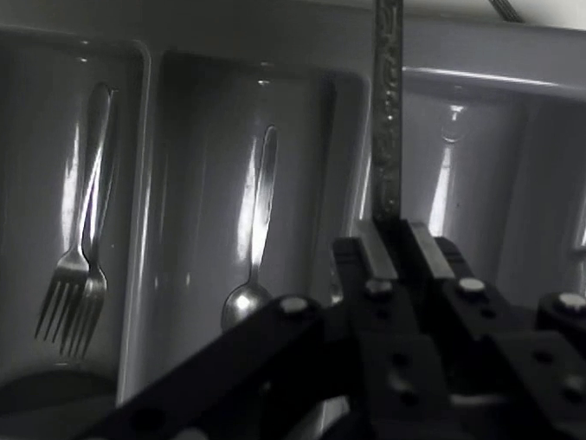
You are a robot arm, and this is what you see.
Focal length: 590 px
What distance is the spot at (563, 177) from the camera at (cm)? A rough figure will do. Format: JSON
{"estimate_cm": 34}
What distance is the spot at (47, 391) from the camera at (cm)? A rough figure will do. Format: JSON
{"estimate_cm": 42}
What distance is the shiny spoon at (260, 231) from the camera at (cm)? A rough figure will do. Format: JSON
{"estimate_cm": 43}
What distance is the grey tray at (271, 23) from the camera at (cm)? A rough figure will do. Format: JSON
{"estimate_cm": 31}
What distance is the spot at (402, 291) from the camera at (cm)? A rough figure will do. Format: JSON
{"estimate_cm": 13}
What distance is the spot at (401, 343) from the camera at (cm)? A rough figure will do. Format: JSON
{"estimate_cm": 10}
